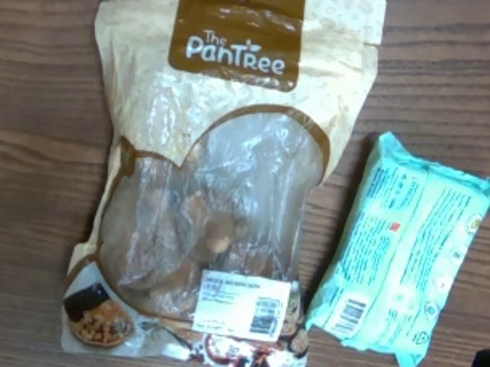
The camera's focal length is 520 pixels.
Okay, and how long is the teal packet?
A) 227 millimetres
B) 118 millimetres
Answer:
B
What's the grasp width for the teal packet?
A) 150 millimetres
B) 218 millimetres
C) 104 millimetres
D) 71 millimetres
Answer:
D
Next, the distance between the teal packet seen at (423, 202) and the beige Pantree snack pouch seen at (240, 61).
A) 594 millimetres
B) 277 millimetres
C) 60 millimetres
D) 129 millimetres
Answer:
D
